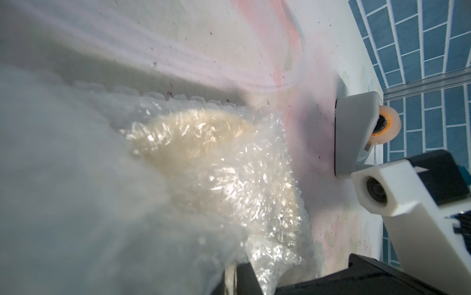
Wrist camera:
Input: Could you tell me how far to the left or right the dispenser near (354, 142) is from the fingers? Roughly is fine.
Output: right: 17 cm
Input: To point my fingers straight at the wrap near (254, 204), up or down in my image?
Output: up
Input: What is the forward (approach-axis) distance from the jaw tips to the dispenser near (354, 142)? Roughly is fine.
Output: 15 cm
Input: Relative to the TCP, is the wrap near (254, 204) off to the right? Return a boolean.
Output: true
